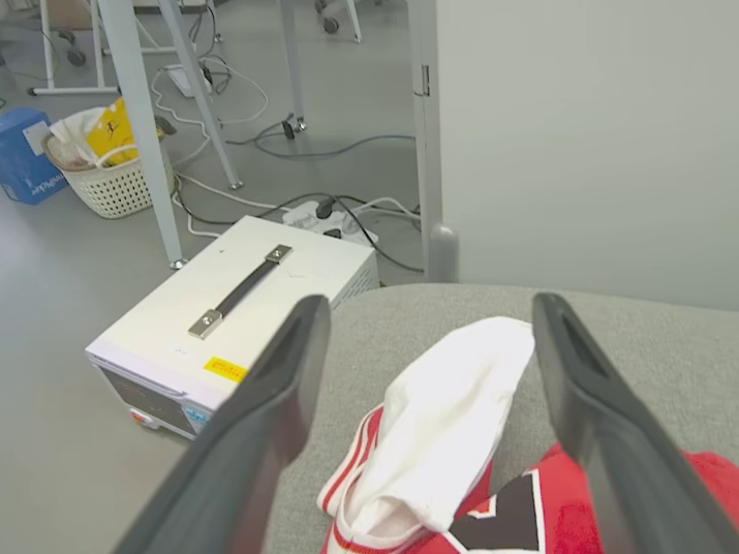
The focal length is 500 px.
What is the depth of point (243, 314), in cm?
69.2
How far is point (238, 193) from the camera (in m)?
1.26
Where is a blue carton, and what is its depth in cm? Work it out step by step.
Position in the image: (9, 137)
Endpoints: (3, 114), (45, 198)
Size in the image = sqrt((45 - 3)^2 + (198 - 114)^2) = 94 px
Actual size: about 21.9 cm
Depth = focal length * actual size / size in the image = 500 * 21.9 / 94 = 116.5 cm
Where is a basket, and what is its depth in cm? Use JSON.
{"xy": [110, 187], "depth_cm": 115.4}
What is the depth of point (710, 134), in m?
0.49
